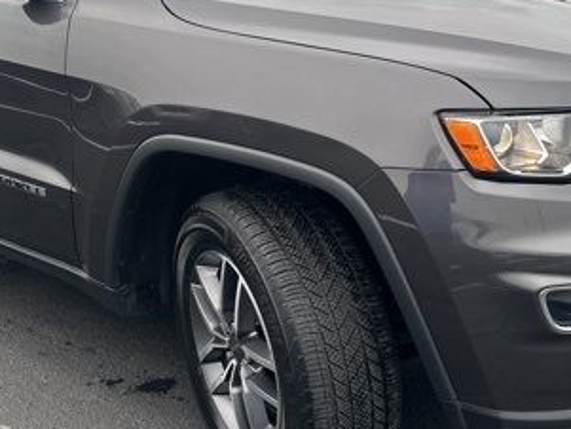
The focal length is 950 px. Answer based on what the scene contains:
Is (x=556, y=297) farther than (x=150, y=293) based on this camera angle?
No

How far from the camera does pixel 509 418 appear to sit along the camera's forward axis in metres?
2.13

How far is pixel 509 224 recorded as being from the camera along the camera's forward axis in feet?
6.61

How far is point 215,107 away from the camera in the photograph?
7.71ft

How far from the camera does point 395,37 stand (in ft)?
7.28

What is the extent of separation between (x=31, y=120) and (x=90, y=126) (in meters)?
0.29

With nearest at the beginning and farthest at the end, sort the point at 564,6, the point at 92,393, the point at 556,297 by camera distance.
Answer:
the point at 556,297 < the point at 564,6 < the point at 92,393

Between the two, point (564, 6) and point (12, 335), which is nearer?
point (564, 6)

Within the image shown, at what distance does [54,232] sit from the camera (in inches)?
115

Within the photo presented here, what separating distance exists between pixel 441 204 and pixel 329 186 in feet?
0.88

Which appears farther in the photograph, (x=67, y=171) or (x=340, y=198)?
(x=67, y=171)

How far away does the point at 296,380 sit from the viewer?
2289mm

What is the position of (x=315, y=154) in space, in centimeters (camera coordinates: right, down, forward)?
(7, -14, 218)

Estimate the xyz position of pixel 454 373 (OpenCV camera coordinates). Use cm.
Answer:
(37, 35, 215)

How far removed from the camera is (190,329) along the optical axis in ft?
8.96

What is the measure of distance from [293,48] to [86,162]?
780 millimetres

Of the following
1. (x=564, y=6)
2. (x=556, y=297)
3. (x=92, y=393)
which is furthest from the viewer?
(x=92, y=393)

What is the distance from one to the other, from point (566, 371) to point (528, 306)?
178 millimetres

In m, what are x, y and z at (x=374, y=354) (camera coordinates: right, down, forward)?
(0.21, 0.33, 2.32)

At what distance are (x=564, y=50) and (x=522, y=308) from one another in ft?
1.94

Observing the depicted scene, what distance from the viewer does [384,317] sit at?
2332 millimetres

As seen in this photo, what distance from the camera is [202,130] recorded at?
93.6 inches

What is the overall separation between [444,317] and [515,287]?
0.55 feet
